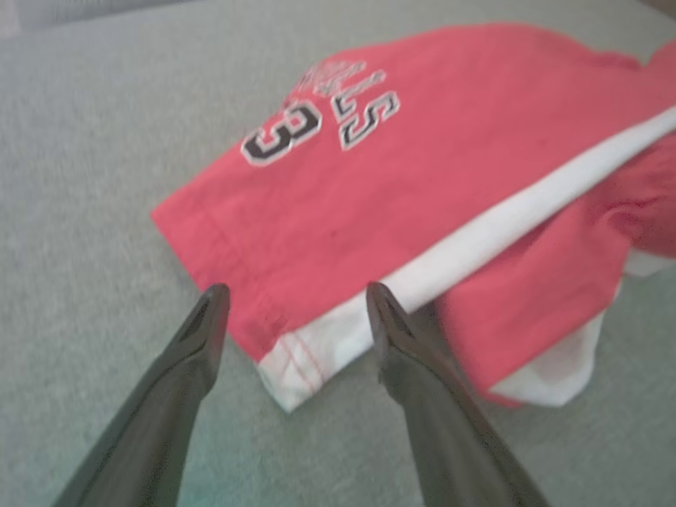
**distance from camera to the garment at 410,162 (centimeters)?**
The garment at 410,162 sits about 12.4cm away.

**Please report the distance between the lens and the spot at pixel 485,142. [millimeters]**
Roughly 124mm from the viewpoint.

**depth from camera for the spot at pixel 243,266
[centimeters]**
I'd estimate 11.5cm.

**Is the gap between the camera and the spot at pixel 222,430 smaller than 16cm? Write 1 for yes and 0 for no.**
1

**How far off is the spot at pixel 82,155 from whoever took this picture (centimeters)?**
Looks like 14.7cm.

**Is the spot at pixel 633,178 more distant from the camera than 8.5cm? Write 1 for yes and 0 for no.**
1

